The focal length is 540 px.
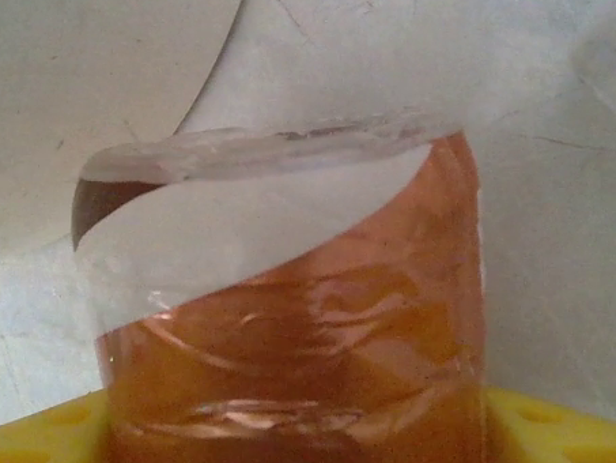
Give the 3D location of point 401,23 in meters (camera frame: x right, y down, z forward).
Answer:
(0.019, -0.041, 0.105)

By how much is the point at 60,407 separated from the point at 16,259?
9.0 cm

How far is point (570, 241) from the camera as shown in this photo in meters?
0.098

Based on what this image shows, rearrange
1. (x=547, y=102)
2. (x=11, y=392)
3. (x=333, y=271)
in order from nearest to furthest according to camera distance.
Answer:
(x=333, y=271), (x=547, y=102), (x=11, y=392)

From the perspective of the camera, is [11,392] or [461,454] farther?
[11,392]

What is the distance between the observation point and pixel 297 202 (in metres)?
0.064

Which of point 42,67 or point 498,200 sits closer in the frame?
point 42,67

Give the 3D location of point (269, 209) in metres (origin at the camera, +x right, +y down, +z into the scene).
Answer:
(-0.005, -0.003, 0.064)

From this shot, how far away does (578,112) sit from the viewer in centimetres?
9.5

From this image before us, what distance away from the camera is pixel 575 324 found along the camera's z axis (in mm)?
100

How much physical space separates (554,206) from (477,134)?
0.063 feet

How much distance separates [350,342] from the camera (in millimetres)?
65

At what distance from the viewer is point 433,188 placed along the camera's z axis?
0.068 meters

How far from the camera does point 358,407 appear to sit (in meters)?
0.066

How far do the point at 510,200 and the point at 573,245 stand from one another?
0.014m

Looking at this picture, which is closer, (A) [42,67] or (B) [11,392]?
(A) [42,67]

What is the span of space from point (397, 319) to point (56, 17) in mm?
65

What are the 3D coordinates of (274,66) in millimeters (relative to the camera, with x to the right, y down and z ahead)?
(-7, -36, 116)

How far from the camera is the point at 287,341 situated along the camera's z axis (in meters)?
0.064

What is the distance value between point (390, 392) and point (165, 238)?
34 mm

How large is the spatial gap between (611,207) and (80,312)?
0.432 feet

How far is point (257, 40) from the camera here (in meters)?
0.117

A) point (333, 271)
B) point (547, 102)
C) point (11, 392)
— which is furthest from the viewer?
point (11, 392)
